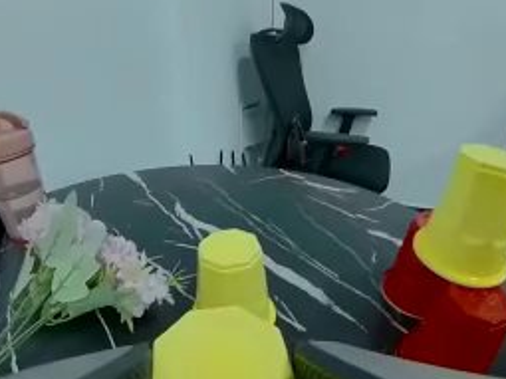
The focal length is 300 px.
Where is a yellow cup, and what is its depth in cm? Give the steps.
Location: (233, 260)
Opposite edges: (196, 273), (264, 277)
Apparent span = √((264 - 196)² + (277 - 273)²) = 68 px
Real span ≈ 5.0 cm
Distance from the camera = focal length · real span / apparent span = 300 · 5.0 / 68 = 22.1 cm
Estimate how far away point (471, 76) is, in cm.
118.2
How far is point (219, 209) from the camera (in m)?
0.438
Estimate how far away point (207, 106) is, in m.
1.093
